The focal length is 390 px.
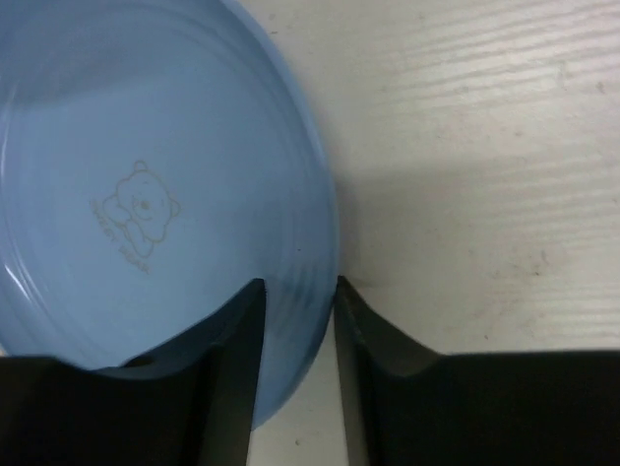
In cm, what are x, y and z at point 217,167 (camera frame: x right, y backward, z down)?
(-3.6, -14.9, -2.5)

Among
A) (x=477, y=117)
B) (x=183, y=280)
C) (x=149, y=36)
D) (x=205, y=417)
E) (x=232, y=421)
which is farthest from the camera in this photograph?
(x=183, y=280)

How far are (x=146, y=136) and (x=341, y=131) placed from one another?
7.9 centimetres

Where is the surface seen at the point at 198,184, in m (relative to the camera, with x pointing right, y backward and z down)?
(-0.044, -0.154, -0.019)

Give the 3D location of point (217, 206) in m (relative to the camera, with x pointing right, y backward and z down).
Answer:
(-0.036, -0.153, -0.010)

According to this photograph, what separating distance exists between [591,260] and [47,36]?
0.22 m

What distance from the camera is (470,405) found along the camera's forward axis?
0.03 m

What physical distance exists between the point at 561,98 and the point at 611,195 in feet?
0.11

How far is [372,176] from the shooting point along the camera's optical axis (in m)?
0.14

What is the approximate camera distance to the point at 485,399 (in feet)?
0.10

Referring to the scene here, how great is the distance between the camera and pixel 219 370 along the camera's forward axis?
0.08m

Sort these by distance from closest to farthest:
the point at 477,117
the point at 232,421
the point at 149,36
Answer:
the point at 232,421
the point at 477,117
the point at 149,36

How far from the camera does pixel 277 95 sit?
13.7 centimetres

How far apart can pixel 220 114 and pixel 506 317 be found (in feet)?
0.41

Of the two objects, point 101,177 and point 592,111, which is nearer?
point 592,111

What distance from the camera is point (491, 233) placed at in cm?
12.9

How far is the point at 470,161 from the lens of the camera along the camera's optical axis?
126mm

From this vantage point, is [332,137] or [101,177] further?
[101,177]

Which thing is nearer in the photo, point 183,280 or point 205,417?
point 205,417

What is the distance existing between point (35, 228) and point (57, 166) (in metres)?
0.03

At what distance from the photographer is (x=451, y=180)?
130 millimetres

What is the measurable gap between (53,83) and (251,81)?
91 millimetres

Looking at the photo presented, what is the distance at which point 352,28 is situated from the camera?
13.1cm
